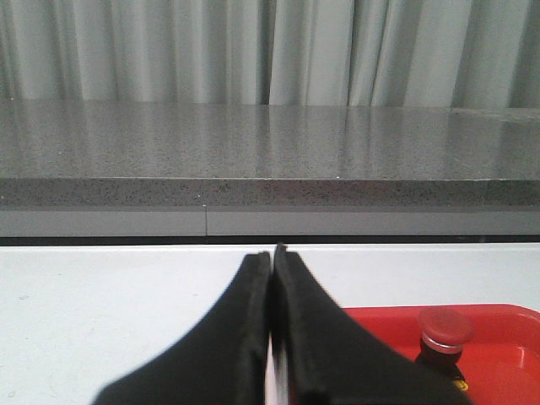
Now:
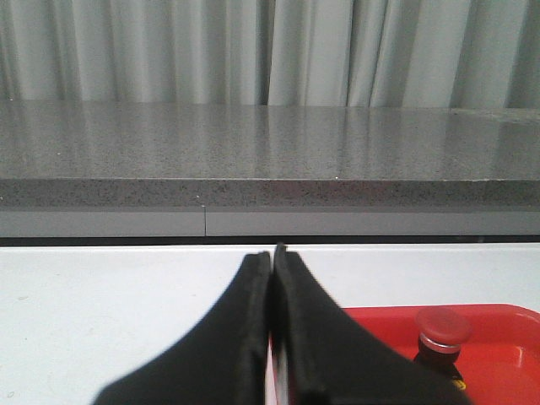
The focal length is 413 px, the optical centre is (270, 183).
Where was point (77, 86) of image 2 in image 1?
[78, 86]
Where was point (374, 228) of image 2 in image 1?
[375, 228]
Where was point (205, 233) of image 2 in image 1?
[206, 232]
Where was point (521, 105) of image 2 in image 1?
[522, 104]
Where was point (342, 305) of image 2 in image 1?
[342, 305]
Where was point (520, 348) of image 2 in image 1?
[522, 349]
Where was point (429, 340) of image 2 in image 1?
[430, 340]
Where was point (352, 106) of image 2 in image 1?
[353, 106]
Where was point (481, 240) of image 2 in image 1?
[483, 239]
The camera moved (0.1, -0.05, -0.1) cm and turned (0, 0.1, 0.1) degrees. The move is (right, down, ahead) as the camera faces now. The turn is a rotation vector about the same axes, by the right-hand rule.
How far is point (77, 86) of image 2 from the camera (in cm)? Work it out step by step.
Match in image 1: (78, 86)
Lens distortion: small
Corrected for the turn = (78, 86) rotated by (0, -0.1, -0.1) degrees = (77, 86)
Disparity in x = 77 - 77 = 0 px, too small to triangulate
Depth by eye ~ 114.6 cm
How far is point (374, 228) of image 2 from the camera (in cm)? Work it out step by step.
Match in image 1: (375, 228)
Lens distortion: small
Corrected for the turn = (375, 228) rotated by (0, -0.1, -0.1) degrees = (374, 228)
Disparity in x = 374 - 374 = 0 px, too small to triangulate
Depth by eye ~ 59.3 cm
